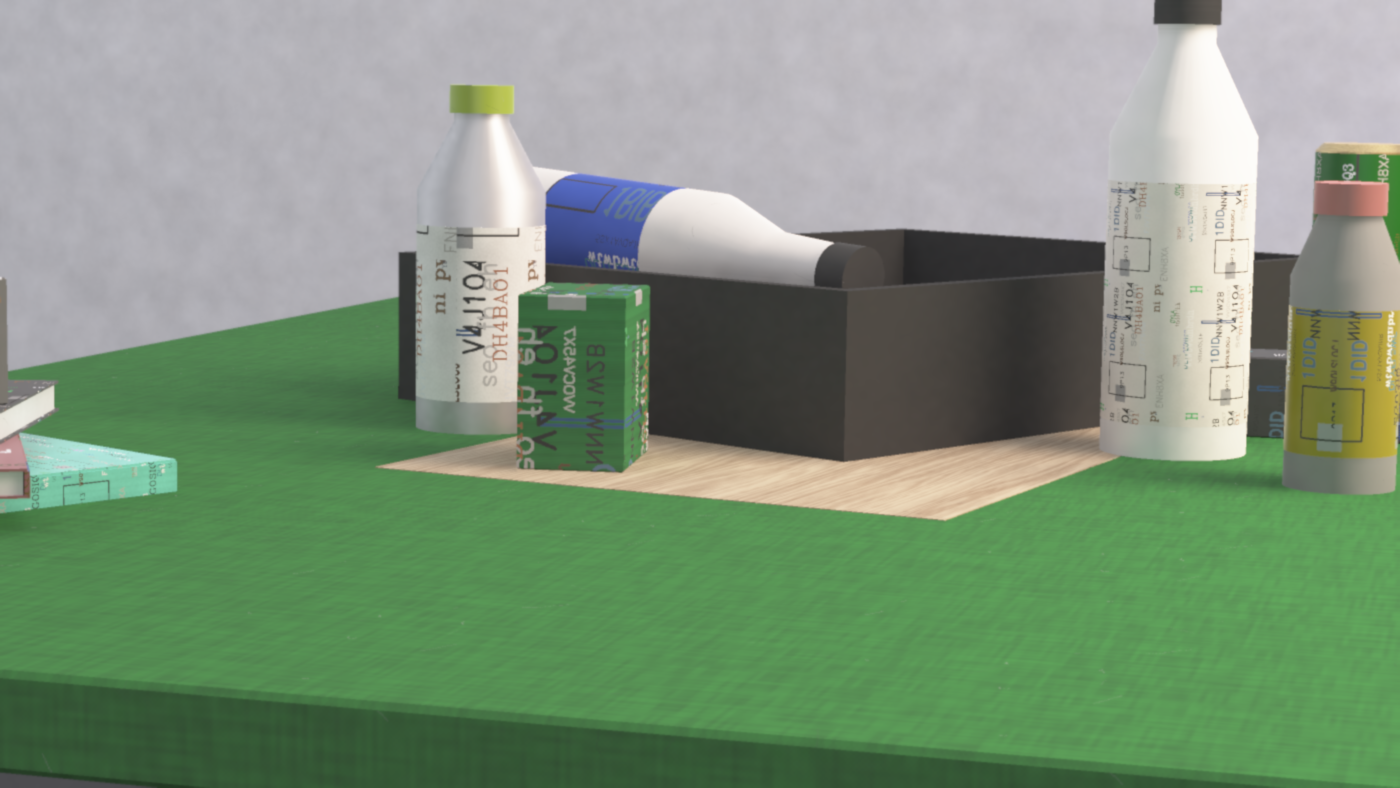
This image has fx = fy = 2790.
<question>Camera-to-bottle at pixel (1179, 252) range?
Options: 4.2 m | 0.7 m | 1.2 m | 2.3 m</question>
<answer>1.2 m</answer>
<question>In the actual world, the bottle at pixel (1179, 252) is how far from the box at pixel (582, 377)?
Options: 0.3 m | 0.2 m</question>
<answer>0.3 m</answer>
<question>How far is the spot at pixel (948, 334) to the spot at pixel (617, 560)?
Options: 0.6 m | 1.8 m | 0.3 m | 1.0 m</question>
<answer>0.3 m</answer>
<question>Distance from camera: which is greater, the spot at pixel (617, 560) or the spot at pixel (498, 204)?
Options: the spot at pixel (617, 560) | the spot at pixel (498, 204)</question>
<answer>the spot at pixel (498, 204)</answer>
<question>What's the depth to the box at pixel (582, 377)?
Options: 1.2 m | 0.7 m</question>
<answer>1.2 m</answer>
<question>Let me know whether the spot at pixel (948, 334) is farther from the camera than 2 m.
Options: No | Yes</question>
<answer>No</answer>
